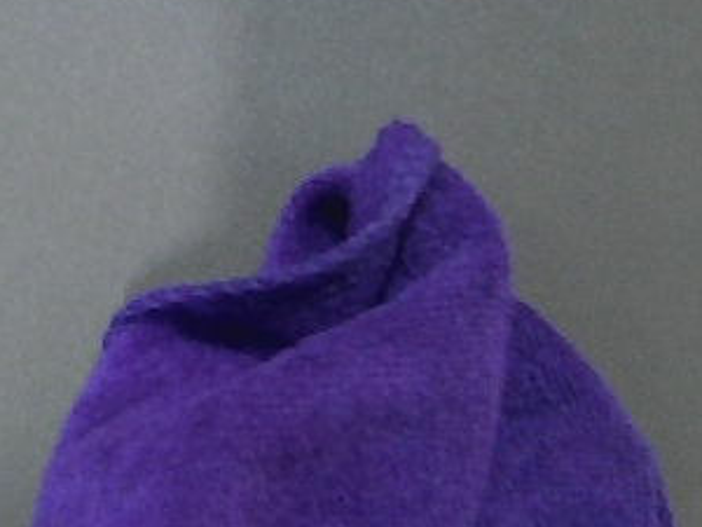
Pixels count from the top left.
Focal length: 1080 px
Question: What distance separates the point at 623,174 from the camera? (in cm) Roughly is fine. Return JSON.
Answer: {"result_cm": 19}

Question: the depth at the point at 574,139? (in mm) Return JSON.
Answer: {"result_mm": 191}

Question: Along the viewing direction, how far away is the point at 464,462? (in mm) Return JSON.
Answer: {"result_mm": 148}

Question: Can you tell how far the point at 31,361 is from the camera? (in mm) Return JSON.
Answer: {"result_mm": 174}

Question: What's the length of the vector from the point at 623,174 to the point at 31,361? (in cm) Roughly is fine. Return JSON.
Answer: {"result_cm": 10}

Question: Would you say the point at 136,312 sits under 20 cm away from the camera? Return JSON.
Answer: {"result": true}

